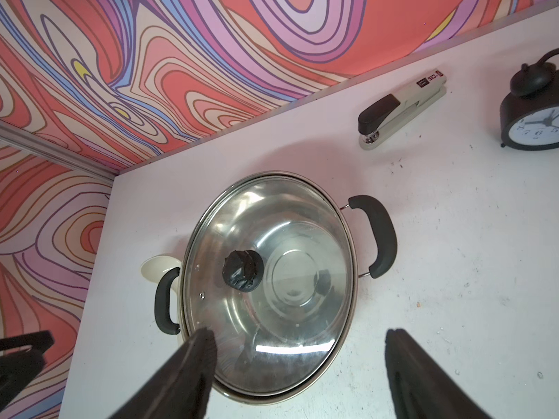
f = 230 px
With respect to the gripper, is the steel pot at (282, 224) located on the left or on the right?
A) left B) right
A)
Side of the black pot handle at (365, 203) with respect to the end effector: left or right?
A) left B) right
B)
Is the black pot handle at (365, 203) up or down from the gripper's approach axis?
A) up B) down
B)
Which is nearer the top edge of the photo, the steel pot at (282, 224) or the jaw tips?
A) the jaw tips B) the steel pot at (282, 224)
B)
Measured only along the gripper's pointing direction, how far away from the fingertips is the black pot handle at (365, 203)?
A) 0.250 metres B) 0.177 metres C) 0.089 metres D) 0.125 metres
B)
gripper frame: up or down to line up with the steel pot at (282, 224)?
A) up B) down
B)
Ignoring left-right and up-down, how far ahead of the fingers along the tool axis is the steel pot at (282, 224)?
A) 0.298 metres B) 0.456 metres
A)
